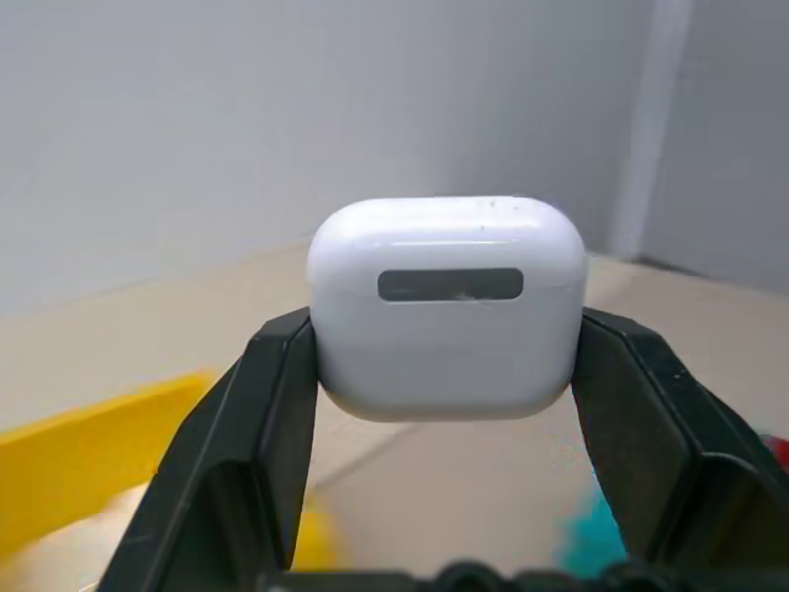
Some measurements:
How far into the scene is the case, counting from the camera? In meters, please. 0.083
Would you mind estimating how wide the case is? In meters, please. 0.047
